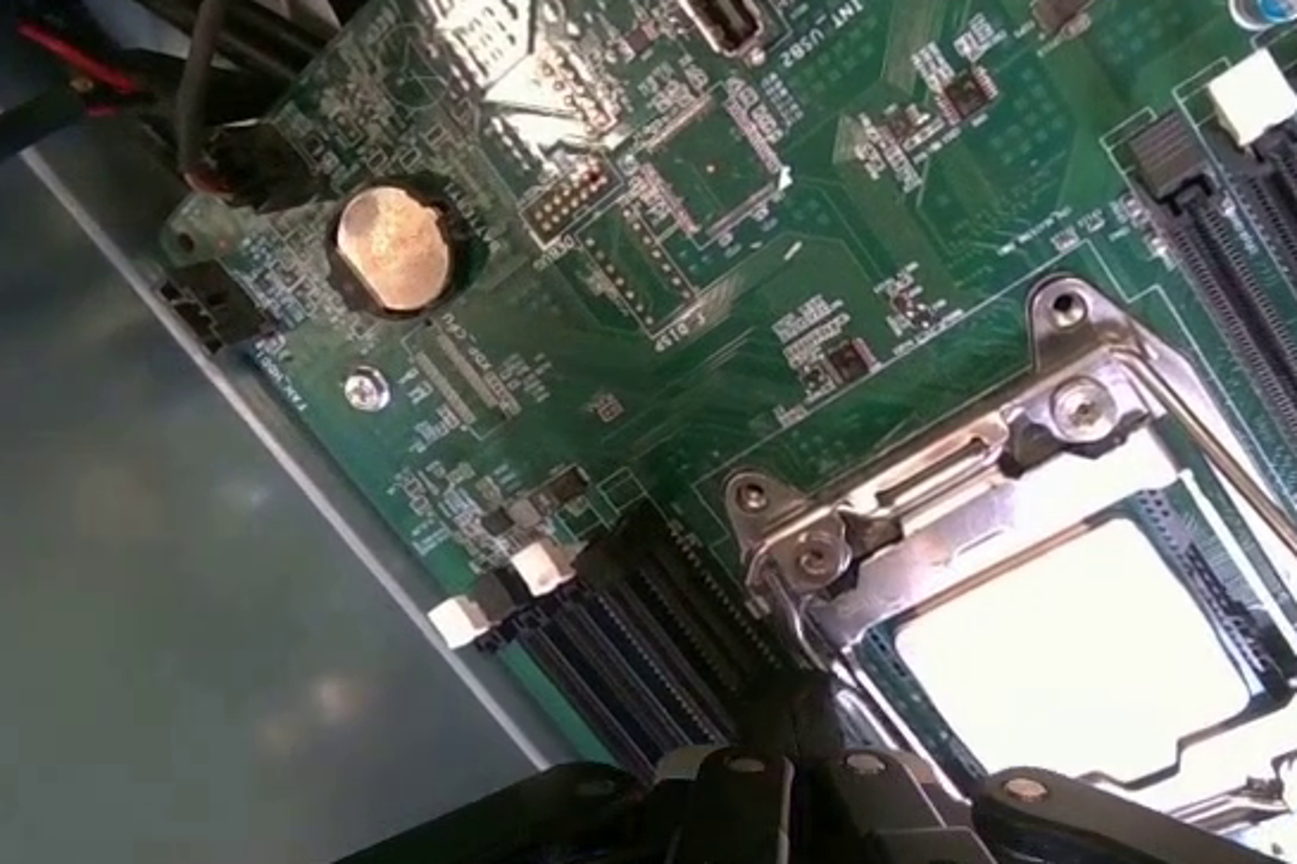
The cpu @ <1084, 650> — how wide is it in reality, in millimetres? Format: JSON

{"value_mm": 41}

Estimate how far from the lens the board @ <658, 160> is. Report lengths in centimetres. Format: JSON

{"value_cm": 14}

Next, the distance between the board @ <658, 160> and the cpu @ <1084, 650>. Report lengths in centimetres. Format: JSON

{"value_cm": 10}

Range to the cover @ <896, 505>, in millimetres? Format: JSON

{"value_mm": 141}

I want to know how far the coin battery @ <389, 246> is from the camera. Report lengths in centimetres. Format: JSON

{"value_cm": 15}

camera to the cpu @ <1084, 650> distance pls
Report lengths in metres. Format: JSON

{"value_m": 0.14}

